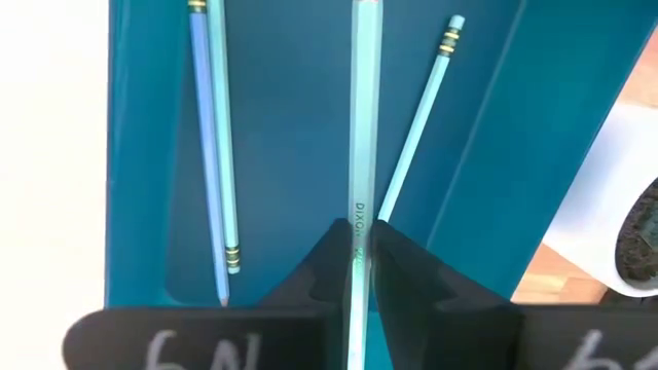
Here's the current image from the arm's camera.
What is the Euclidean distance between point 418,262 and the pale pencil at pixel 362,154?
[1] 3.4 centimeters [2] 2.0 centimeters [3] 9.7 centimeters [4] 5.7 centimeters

1

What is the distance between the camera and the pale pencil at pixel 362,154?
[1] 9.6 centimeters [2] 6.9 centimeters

1

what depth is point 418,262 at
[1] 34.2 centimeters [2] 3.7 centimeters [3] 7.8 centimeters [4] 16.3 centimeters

3

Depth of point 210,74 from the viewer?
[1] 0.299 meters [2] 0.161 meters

2

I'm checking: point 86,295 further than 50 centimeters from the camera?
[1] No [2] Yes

1

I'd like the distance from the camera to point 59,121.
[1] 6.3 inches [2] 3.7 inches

1

